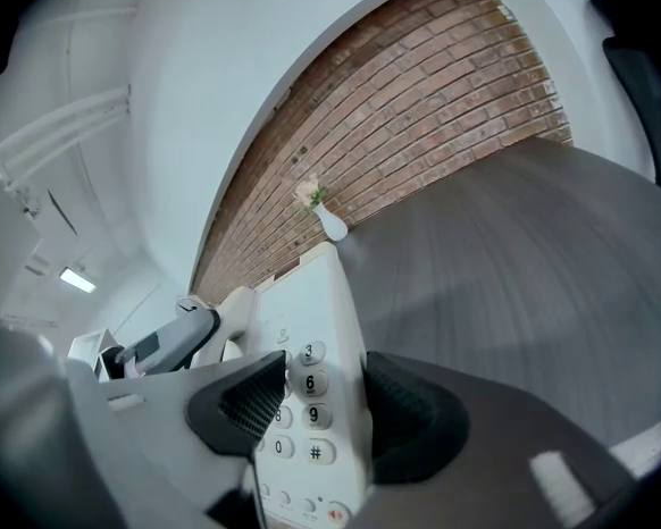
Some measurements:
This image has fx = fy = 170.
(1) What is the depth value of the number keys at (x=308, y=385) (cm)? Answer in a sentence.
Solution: The camera's distance to the number keys at (x=308, y=385) comes out to 8.8cm.
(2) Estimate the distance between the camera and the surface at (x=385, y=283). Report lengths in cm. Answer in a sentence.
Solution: The surface at (x=385, y=283) has a depth from the camera of 39.5cm.
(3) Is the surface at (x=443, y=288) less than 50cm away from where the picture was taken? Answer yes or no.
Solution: Yes.
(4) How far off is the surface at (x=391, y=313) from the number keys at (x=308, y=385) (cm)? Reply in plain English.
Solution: Straight-line distance, the number keys at (x=308, y=385) to the surface at (x=391, y=313): 26.4cm.
